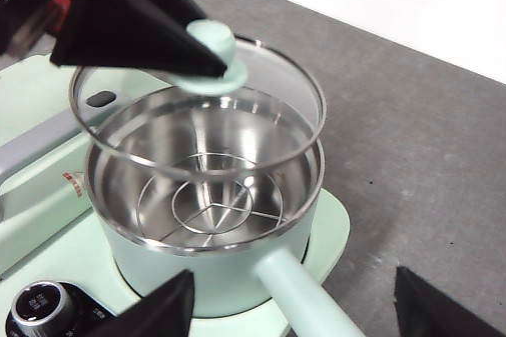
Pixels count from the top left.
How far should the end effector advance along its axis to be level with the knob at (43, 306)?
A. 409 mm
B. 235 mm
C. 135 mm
C.
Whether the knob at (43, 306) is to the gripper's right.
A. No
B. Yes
A.
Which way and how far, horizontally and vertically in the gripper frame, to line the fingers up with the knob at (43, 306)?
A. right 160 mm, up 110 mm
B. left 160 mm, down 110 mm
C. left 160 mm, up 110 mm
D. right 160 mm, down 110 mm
B.
